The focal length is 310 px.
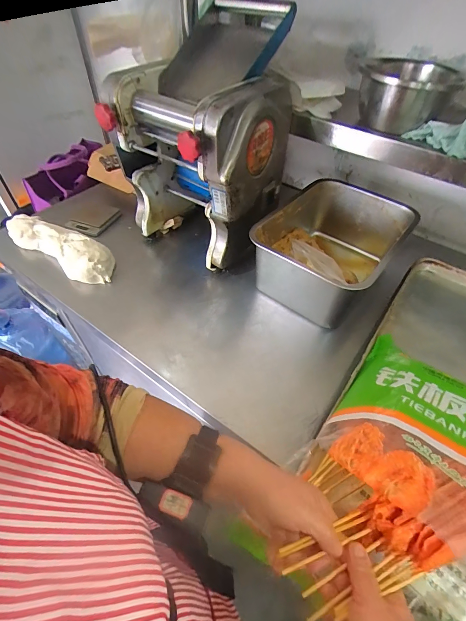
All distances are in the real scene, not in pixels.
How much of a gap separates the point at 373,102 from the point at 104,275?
0.680 meters

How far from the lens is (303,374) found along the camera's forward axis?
0.600 metres

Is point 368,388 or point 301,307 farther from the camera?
point 301,307

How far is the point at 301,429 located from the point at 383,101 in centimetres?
64.4

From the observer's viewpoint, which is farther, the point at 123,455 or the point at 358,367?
the point at 358,367

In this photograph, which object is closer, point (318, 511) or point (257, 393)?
point (318, 511)

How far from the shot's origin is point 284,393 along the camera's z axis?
56.6 centimetres

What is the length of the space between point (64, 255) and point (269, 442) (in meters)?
0.616

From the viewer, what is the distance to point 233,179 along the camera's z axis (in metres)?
0.573

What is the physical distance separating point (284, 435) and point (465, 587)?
0.267m

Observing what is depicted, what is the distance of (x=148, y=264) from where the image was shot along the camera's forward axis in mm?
805

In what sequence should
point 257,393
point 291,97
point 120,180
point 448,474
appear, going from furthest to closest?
1. point 120,180
2. point 291,97
3. point 257,393
4. point 448,474

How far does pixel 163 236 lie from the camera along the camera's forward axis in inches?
34.47

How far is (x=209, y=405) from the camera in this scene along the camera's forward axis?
55.6cm

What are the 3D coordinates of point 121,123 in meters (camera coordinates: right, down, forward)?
(-0.213, -0.356, 0.604)

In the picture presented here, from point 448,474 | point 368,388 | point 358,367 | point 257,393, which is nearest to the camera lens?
point 448,474

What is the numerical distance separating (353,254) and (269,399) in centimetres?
51.0

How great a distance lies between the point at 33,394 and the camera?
0.234 m

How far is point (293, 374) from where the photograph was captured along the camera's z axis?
59.5 centimetres

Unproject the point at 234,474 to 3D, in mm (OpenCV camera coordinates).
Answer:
(2, 164, 299)

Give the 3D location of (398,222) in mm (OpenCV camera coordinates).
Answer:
(398, -210, 749)

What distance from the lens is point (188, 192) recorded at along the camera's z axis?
80.9 cm

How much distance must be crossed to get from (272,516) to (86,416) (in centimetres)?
20.2
